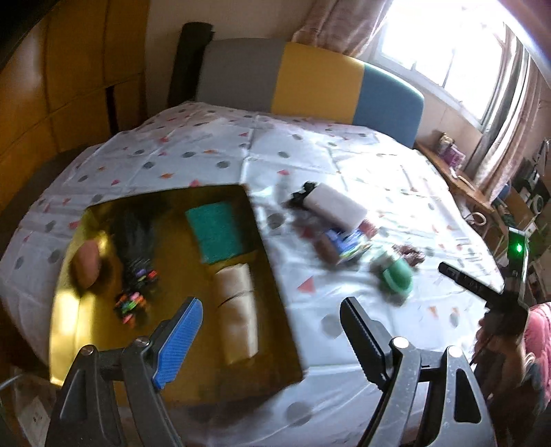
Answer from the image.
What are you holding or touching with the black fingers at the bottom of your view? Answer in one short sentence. I am not holding anything.
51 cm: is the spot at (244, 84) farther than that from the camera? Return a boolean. True
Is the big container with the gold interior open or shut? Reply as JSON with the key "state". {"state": "open"}
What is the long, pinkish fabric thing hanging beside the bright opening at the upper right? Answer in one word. Curtain
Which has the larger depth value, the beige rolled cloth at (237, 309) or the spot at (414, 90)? The spot at (414, 90)
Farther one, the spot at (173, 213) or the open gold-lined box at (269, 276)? The spot at (173, 213)
